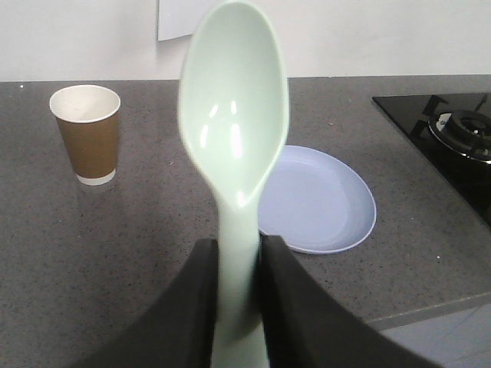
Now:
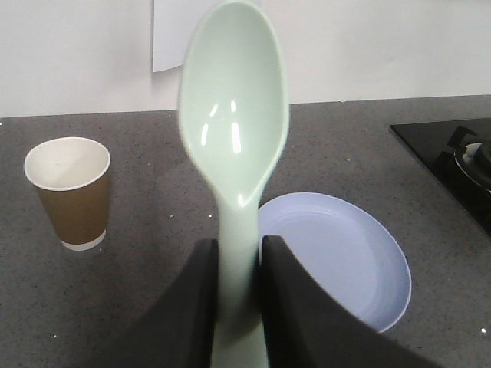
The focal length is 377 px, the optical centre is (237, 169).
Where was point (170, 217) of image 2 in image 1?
[171, 163]
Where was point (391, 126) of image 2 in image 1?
[373, 98]
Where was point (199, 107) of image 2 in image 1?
moved
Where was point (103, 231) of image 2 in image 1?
[113, 170]
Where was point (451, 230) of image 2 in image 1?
[419, 181]
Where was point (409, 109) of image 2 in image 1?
[391, 84]
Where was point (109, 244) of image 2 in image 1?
[118, 182]
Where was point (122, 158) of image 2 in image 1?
[129, 116]
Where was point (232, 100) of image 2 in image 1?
moved
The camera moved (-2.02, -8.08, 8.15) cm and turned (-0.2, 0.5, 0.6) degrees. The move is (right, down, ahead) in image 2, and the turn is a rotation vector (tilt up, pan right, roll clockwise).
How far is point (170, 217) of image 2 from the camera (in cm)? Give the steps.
Match in image 1: (171, 163)
Lens distortion: small
Corrected for the turn = (171, 163) rotated by (0.2, -0.5, -0.6) degrees = (168, 162)
Disparity in y = 162 - 217 = -55 px
Pixels from centre = 162 - 169 = -7 px
Depth = (focal length * move down - pixels from centre * move ahead) / disparity = (377 * (-8.08) - (-7) * 8.15) / (-55) = (-3046.16 - (-57.05)) / (-55) = -2989.11 / (-55) = 54.3 cm
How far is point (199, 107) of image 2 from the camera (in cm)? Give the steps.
Match in image 1: it moved, so can't triangulate
Depth ≈ 13.7 cm
